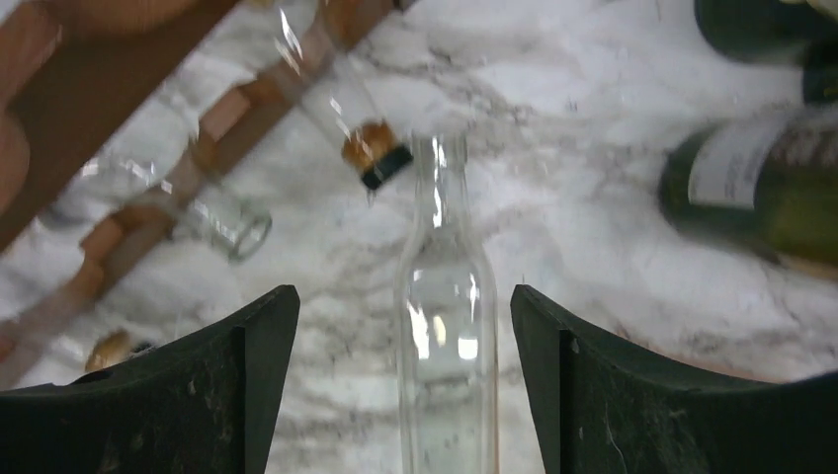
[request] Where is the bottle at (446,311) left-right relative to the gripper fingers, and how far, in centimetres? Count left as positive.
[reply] -2.1
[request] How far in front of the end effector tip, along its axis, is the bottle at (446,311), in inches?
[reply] 2.3
